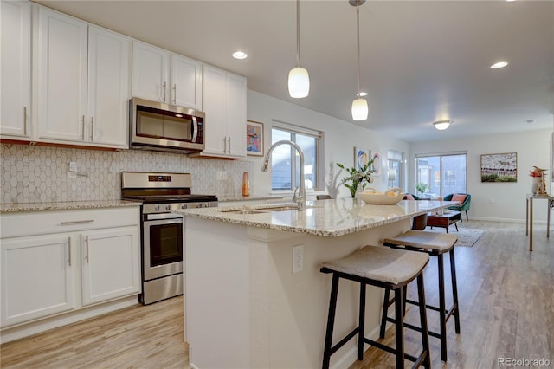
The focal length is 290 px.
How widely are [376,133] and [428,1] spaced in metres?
5.23

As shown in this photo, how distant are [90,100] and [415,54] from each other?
299 cm

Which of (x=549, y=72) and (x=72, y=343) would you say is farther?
(x=549, y=72)

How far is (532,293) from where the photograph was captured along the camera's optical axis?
2666mm

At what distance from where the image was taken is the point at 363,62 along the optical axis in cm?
308

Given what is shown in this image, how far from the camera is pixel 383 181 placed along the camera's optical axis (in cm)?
738

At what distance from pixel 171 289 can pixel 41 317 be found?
36.3 inches

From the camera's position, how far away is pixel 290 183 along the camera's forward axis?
189 inches

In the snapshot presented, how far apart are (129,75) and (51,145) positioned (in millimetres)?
847

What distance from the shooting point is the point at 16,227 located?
1.88m

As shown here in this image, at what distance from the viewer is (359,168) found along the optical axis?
20.8 feet

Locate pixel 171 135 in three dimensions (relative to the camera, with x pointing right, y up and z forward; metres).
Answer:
(-1.02, 0.47, 2.83)

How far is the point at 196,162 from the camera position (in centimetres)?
340

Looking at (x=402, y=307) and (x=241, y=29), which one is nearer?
(x=402, y=307)

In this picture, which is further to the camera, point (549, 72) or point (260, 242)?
point (549, 72)

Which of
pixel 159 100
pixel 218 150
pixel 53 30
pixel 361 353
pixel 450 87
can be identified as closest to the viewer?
pixel 361 353

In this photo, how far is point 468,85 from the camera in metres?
3.76

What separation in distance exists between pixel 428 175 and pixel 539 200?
2534mm

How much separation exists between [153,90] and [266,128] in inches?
70.4

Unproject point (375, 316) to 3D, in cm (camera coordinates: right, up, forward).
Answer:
(66, -89, 196)

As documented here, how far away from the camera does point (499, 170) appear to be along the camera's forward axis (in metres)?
7.45

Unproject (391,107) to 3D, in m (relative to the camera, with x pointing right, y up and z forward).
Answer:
(1.90, 1.27, 4.84)

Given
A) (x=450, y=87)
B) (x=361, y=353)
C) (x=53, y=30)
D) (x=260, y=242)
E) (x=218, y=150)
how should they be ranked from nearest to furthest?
(x=260, y=242)
(x=361, y=353)
(x=53, y=30)
(x=218, y=150)
(x=450, y=87)
